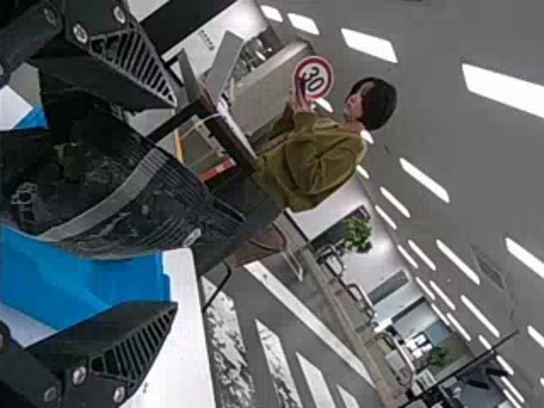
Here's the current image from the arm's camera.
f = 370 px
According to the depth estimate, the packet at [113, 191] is 0.18 meters from the camera.
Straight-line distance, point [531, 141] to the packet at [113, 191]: 3.57 meters.
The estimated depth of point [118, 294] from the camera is 0.50 meters.
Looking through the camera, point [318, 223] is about 7.73 meters away.
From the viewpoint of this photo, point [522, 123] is 2.87 meters away.
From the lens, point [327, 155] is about 1.63 meters away.
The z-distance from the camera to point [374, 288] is 8.05 meters.
